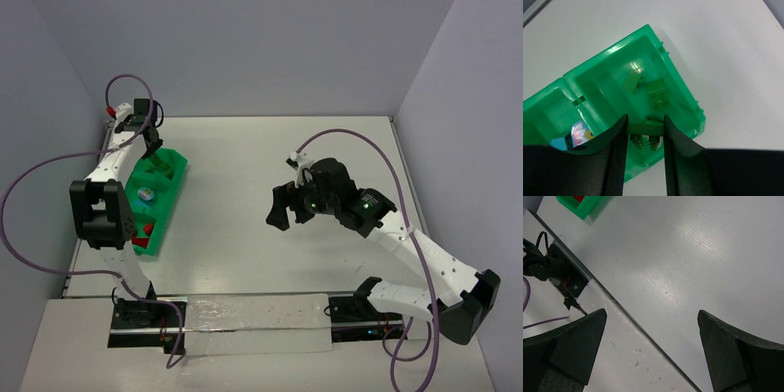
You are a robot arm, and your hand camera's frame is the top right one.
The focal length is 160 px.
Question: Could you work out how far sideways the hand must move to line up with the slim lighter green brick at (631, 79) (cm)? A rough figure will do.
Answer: Left by 3 cm

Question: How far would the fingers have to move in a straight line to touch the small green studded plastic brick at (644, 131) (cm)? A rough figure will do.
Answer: About 2 cm

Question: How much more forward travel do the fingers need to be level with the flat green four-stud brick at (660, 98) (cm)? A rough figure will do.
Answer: About 8 cm

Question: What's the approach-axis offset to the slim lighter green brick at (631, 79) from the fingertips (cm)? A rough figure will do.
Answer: About 10 cm

